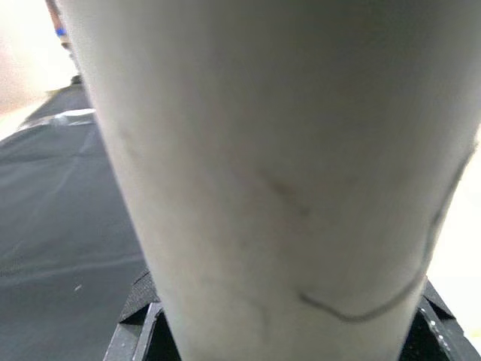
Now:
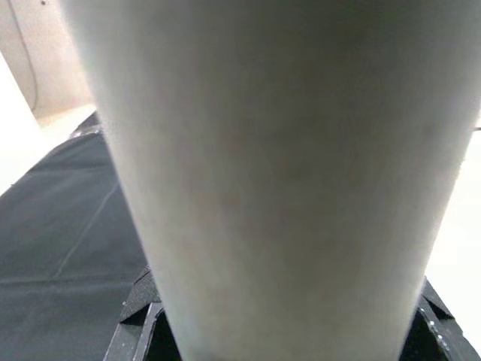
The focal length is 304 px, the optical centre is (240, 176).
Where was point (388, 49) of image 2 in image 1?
out of view
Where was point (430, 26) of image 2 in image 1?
out of view
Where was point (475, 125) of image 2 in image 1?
out of view
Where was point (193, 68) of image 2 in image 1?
out of view
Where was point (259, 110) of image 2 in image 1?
out of view
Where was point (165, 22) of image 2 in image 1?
out of view
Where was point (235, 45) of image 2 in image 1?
out of view
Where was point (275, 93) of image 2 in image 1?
out of view
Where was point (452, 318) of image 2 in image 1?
on the gripper
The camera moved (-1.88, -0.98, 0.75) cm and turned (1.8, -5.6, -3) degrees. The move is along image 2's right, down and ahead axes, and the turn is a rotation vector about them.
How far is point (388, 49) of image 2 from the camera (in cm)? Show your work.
In image 1: out of view, so can't triangulate
Depth ≈ 3.6 cm
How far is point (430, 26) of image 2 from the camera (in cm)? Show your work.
In image 1: out of view, so can't triangulate
Depth ≈ 3.6 cm
